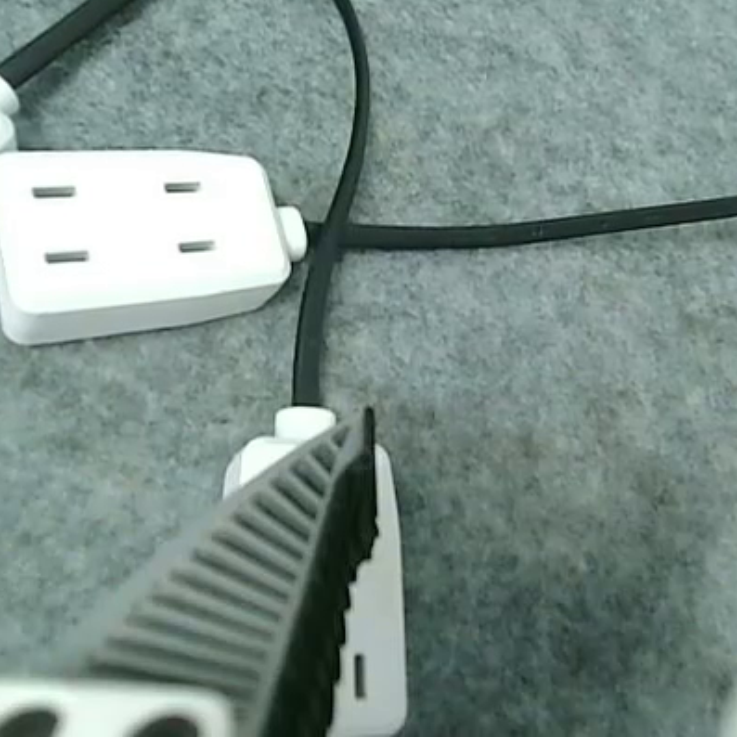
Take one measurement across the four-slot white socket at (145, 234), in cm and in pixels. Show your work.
Actual size ≈ 3.3 cm
Opposite edges: (137, 150), (155, 330)
Apparent size = √((155 - 137)² + (330 - 150)²) = 181 px
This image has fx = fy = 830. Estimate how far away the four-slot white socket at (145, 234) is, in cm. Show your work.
Depth = focal length · actual size / apparent size = 830 · 3.3 / 181 = 15.1 cm
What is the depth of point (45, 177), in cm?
14.3
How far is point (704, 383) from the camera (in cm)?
21.9
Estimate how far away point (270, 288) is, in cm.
16.1
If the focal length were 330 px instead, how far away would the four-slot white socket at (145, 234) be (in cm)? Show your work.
Depth = focal length · actual size / apparent size = 330 · 3.3 / 181 = 6.0 cm
